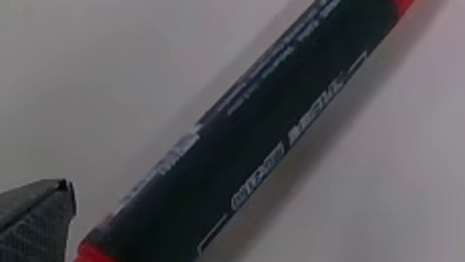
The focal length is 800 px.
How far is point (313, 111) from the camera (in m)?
0.179
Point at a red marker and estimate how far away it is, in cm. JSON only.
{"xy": [145, 244], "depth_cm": 15.5}
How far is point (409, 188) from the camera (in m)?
0.171
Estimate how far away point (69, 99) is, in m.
0.183
